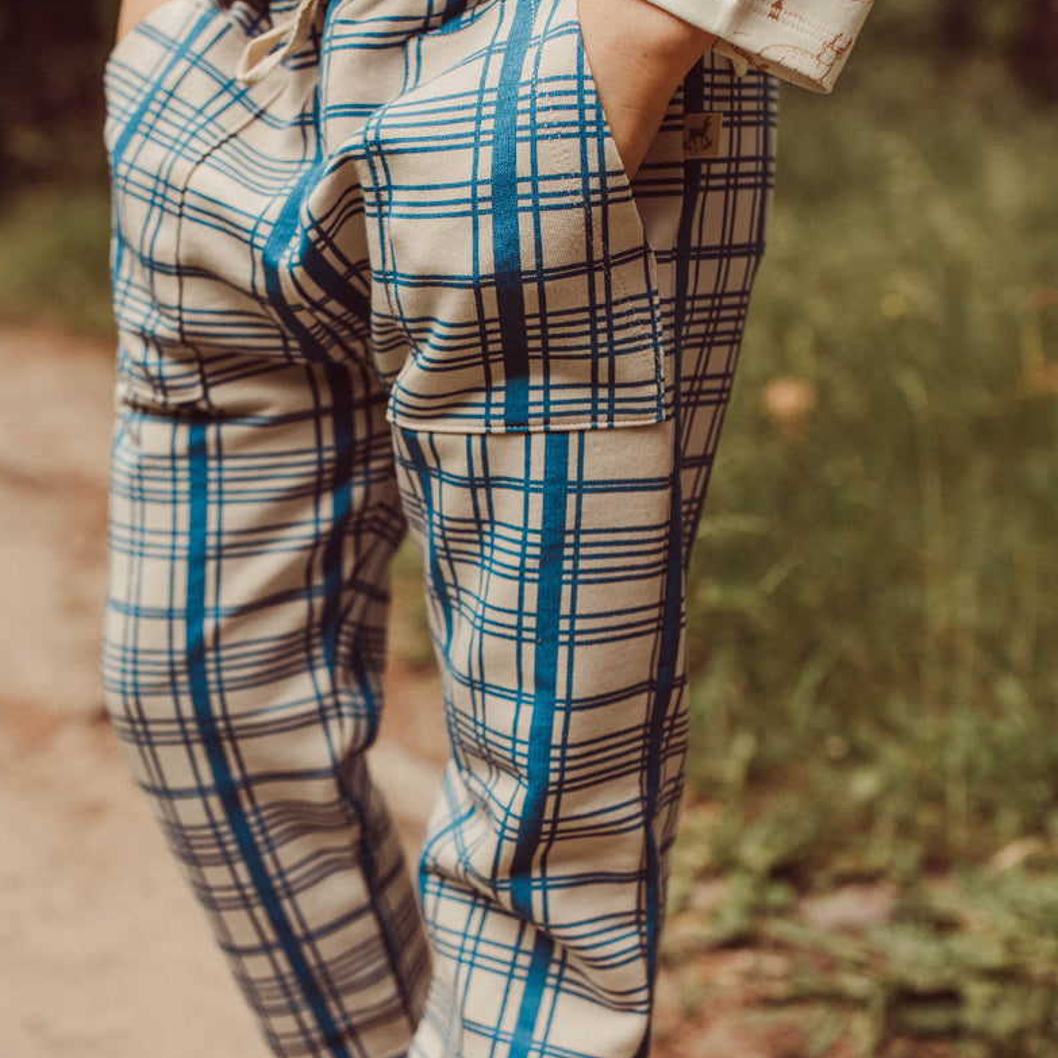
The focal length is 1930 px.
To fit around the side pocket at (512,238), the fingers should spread 9.0 cm.
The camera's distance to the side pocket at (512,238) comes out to 63.8 cm.
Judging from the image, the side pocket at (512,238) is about 14.3 cm long.
